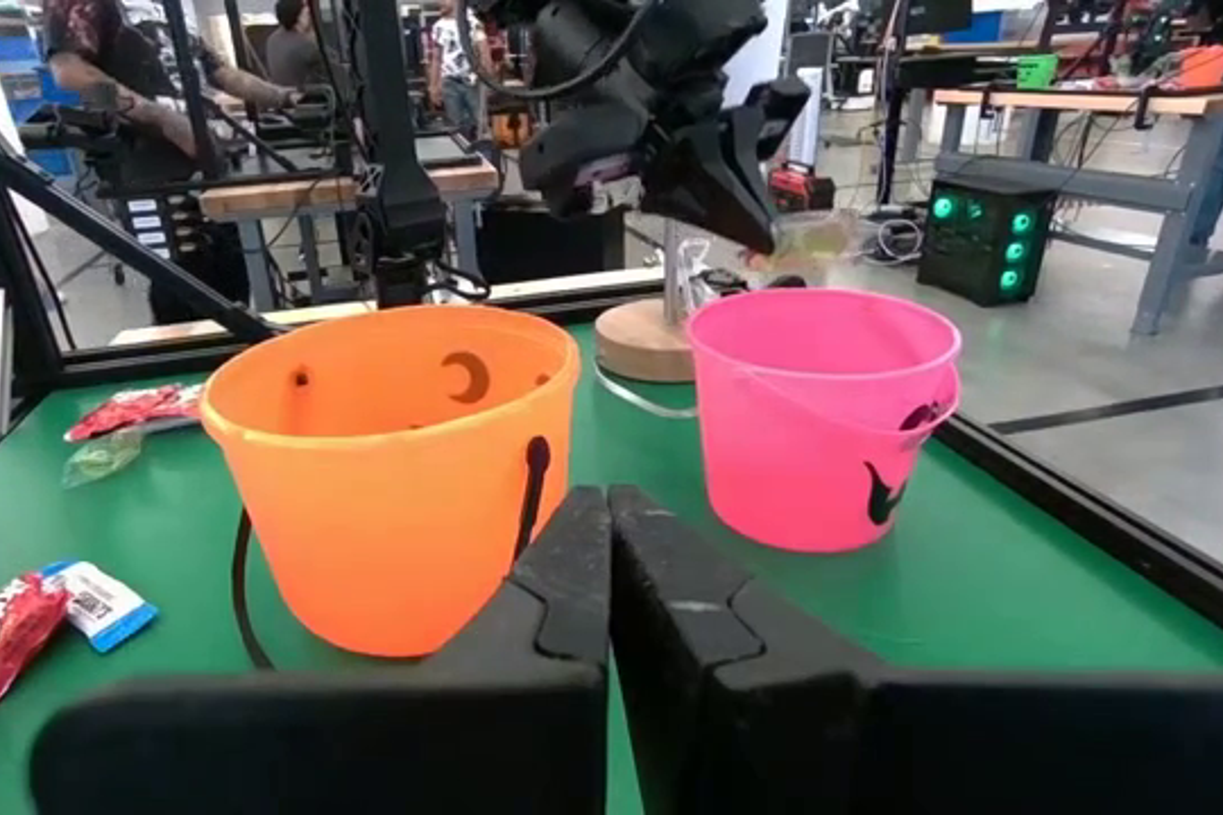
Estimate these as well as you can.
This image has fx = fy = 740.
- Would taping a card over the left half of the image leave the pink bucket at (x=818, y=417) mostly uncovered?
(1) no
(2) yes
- (2) yes
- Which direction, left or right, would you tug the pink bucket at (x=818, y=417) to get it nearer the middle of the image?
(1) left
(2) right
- (1) left
